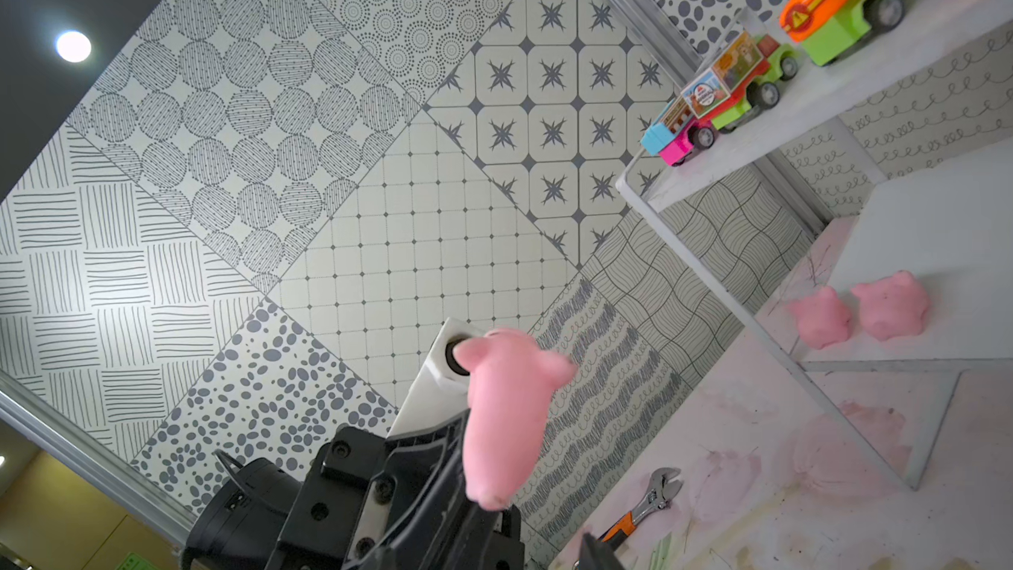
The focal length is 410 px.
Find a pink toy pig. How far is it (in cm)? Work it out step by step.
Pixel: (519, 374)
Edges: (465, 475), (526, 333)
Apparent size = √((526 - 465)² + (475 - 333)²) = 155 px
True size ≈ 3.7 cm
Depth = focal length × true size / apparent size = 410 × 3.7 / 155 = 9.8 cm
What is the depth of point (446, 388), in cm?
21.2
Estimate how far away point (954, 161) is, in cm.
32.0
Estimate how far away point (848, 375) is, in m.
0.46
